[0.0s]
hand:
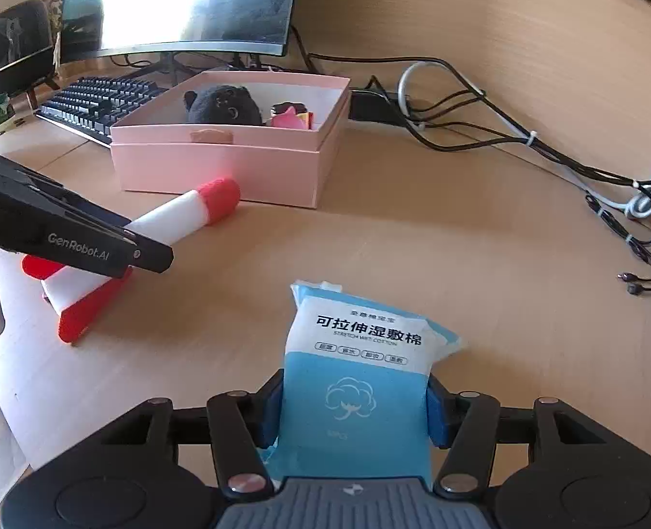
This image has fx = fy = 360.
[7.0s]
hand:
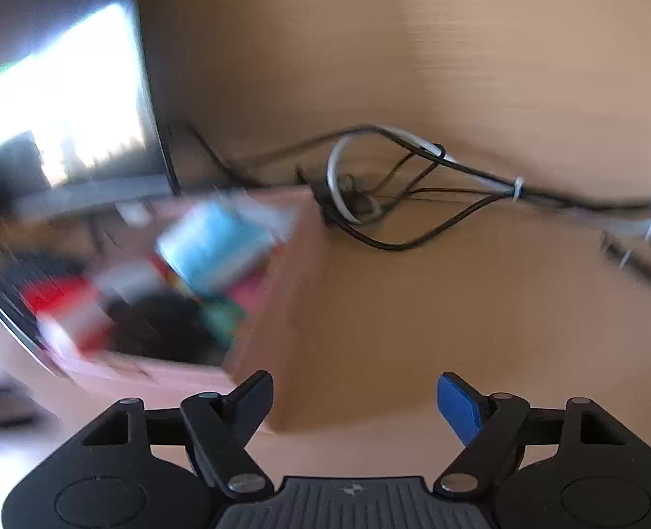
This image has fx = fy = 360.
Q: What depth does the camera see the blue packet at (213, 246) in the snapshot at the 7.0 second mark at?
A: It's 0.255 m away.
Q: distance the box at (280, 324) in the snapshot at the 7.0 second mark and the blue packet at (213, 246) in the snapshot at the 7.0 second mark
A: roughly 0.077 m
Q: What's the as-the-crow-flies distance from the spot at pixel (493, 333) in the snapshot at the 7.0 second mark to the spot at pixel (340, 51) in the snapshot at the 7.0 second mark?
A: Roughly 0.294 m.
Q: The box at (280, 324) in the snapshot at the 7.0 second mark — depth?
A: Depth: 0.233 m.
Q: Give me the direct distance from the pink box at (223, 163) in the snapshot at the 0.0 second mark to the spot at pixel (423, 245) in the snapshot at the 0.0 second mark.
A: Estimated: 0.172 m.
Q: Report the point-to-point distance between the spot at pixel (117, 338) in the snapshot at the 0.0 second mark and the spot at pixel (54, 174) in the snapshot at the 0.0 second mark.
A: Roughly 0.303 m in a straight line.
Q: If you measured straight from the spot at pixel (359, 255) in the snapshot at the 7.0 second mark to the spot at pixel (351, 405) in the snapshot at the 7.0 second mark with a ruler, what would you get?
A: My estimate is 0.151 m.
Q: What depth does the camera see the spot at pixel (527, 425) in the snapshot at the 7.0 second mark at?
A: Roughly 0.073 m.
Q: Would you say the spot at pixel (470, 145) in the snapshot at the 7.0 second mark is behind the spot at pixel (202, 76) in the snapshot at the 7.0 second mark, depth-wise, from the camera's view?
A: No
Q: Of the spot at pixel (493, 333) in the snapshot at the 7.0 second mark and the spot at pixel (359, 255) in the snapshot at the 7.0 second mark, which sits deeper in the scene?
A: The spot at pixel (359, 255) in the snapshot at the 7.0 second mark.
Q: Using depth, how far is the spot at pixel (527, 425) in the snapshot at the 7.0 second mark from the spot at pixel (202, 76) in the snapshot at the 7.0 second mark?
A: Around 0.464 m, point to point.
